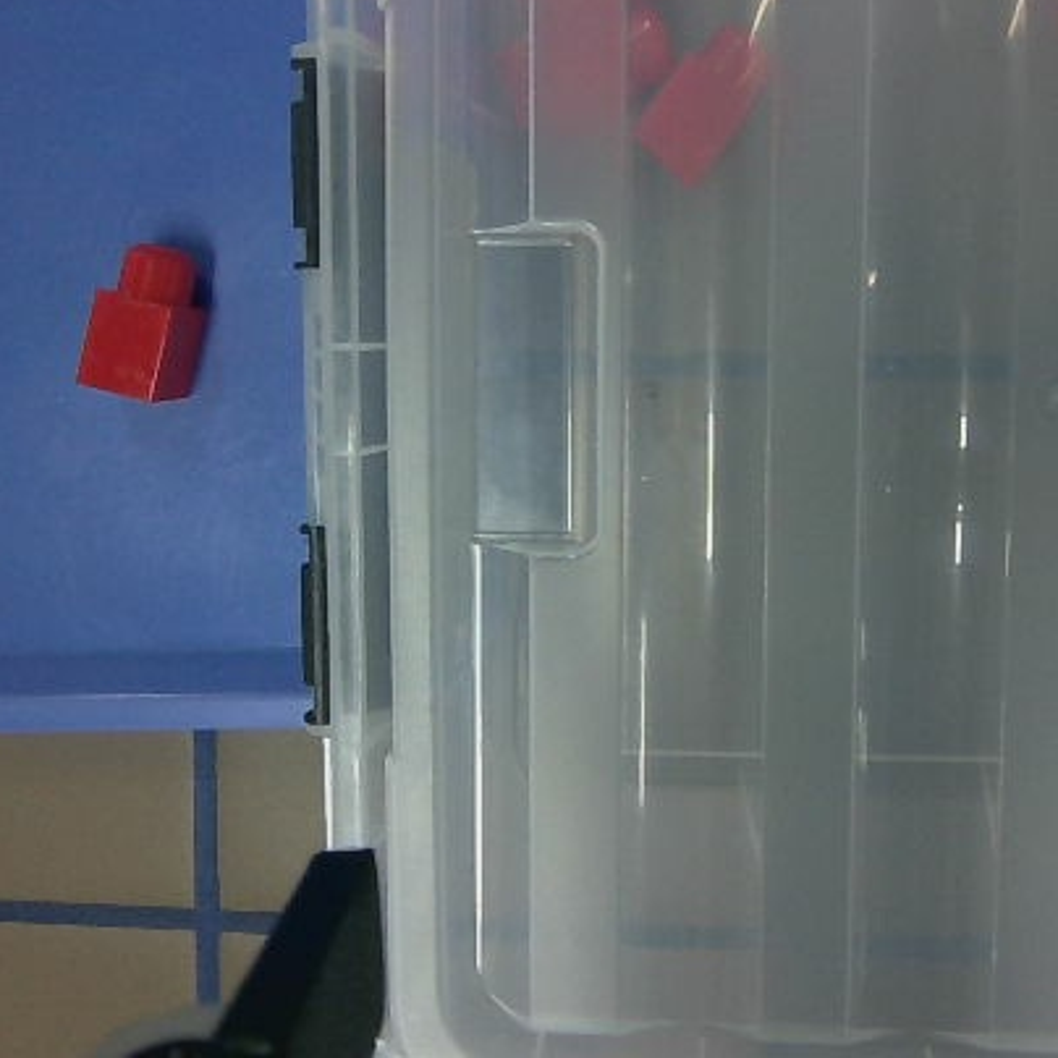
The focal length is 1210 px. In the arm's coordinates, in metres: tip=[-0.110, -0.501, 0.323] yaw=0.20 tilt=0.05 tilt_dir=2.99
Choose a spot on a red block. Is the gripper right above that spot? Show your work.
Red block: at (145, 336)
Going straight down, the gripper lands at: (721, 507)
Gap right in the image ≈ -0.216 m
Gap up in the image ≈ 0.070 m
Image right, in the arm's axes = (cos(yaw), sin(yaw)) = (cos(0.20), sin(0.20)) = (0.980, 0.199)
Image up, in the arm's axes = (-sin(yaw), cos(yaw)) = (-0.199, 0.980)
Move = gap right × image right + gap up × image up = -0.216 × (0.980, 0.199) + 0.070 × (-0.199, 0.980) = (-0.226, 0.026) m
Target = tip + move = (-0.110, -0.501) + (-0.226, 0.026) = (-0.336, -0.475) m
Distance to move = √((-0.226)² + 0.026²) = 0.227 m
Lined up (within 0.02 m)? 0.227 ≥ 0.02, so no
